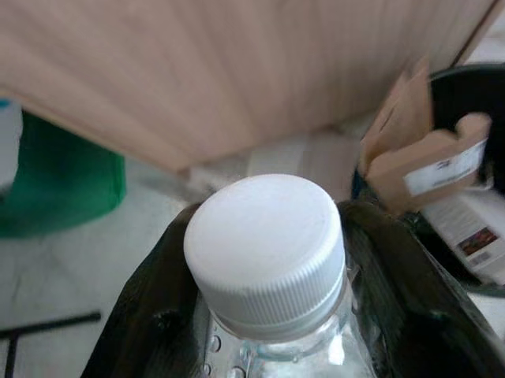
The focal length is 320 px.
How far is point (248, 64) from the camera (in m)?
0.411
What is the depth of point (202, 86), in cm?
42.8
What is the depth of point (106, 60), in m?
0.338
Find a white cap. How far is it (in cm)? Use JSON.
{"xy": [263, 243], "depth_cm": 6.3}
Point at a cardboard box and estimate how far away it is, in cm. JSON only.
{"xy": [414, 164], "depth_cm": 38.7}
